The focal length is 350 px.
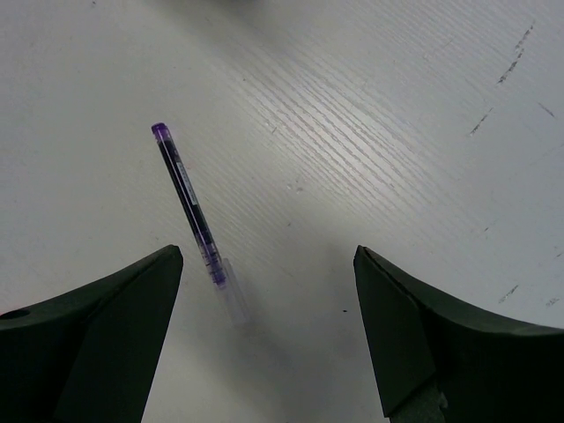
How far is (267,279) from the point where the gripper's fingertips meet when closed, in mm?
81

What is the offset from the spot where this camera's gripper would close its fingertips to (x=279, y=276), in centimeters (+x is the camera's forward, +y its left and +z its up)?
(7.6, -0.5, -2.2)

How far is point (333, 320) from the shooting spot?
22.2cm

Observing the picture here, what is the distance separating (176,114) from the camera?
22.8 centimetres

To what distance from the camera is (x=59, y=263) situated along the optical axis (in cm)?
24.4

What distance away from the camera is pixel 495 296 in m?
0.209

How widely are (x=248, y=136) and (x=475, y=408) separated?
0.190 meters

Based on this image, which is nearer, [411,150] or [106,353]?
[106,353]

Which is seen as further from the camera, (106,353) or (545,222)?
(545,222)

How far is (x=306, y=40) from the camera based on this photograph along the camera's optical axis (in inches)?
8.47

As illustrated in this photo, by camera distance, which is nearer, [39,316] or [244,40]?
[39,316]

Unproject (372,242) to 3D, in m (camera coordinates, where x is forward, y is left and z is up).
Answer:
(0.217, -0.056, -0.016)

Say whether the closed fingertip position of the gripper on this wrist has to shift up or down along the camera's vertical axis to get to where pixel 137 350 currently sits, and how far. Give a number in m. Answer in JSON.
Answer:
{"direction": "down", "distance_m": 0.024}

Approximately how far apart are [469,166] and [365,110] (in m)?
0.072

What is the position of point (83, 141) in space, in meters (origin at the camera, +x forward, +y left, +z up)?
(0.237, 0.138, 0.052)

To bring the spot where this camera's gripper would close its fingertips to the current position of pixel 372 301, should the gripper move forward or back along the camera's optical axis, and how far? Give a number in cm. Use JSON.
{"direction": "back", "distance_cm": 2.5}

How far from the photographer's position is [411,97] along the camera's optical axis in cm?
20.9

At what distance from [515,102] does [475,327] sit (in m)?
0.190

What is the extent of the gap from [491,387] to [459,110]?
18.9 centimetres

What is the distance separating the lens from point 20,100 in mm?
241

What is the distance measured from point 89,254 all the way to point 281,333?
0.476 ft

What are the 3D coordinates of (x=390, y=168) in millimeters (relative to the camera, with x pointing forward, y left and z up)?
(213, -67, 30)

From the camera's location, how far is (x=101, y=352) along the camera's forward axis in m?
0.085

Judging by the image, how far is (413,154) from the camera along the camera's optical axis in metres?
0.211

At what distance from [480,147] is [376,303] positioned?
142mm
